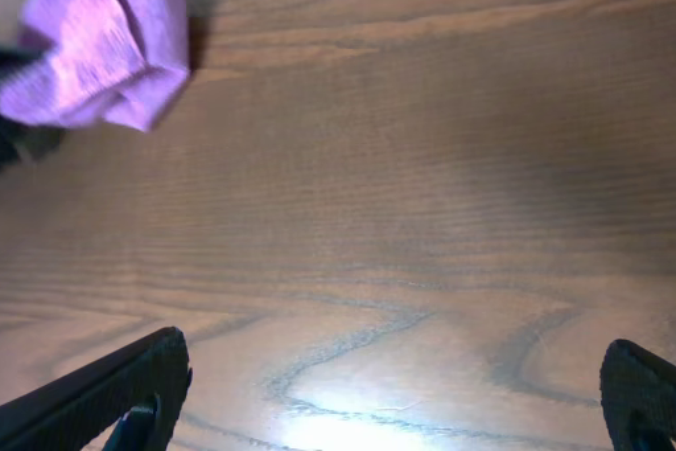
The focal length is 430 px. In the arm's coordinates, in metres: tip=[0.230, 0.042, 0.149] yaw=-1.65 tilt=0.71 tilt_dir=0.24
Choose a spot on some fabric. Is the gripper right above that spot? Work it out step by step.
Fabric: pixel (104, 20)
Where the gripper would land: (468, 337)
Gap right in the picture ≈ -0.227 m
Gap up in the picture ≈ 0.202 m
Picture right, in the arm's axes = (cos(yaw), sin(yaw)) = (cos(-1.65), sin(-1.65)) = (-0.079, -0.997)
Picture up, in the arm's axes = (-sin(yaw), cos(yaw)) = (0.997, -0.079)
Move = gap right × picture right + gap up × picture up = -0.227 × (-0.079, -0.997) + 0.202 × (0.997, -0.079) = (0.219, 0.210) m
Target = tip + move = (0.230, 0.042) + (0.219, 0.210) = (0.449, 0.252) m
Distance to move = √(0.219² + 0.210²) = 0.303 m
Lined up (within 0.02 m)? 0.303 ≥ 0.02, so no
